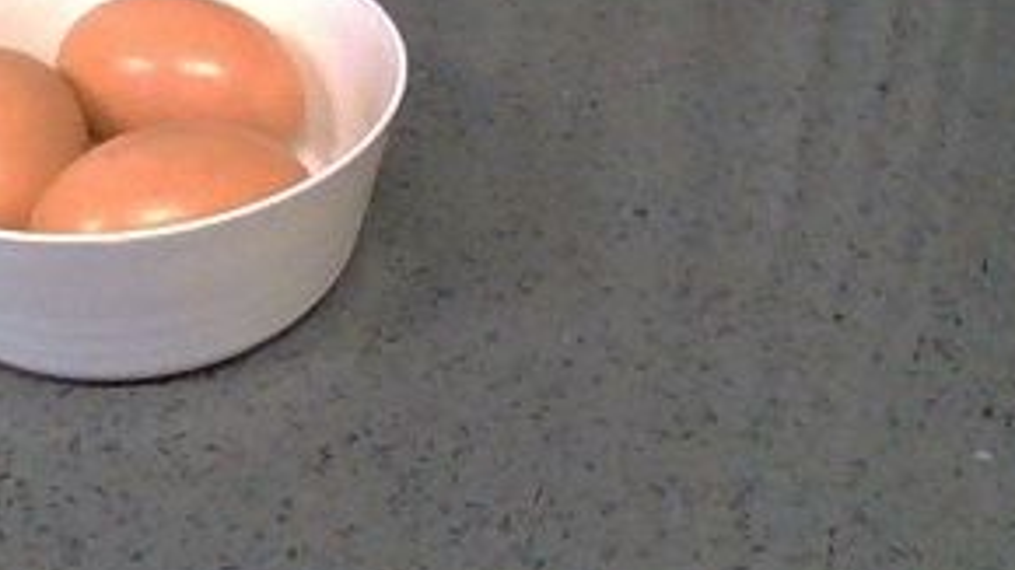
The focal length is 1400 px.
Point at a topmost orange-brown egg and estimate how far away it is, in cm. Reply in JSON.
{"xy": [166, 54], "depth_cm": 30.2}
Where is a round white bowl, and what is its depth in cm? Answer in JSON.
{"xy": [173, 298], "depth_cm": 24.8}
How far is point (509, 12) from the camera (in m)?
0.401
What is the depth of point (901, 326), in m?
0.281
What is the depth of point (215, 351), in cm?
26.5
